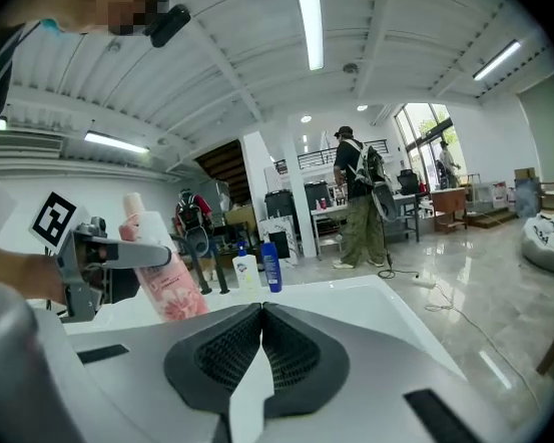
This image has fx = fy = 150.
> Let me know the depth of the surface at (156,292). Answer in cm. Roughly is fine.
approximately 15 centimeters
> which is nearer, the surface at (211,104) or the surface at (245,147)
the surface at (211,104)
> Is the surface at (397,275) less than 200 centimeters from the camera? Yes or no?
yes
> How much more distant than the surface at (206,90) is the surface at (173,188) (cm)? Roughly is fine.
approximately 222 centimeters
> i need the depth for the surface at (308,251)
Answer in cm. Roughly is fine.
approximately 265 centimeters
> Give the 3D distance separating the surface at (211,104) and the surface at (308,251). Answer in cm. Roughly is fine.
approximately 283 centimeters
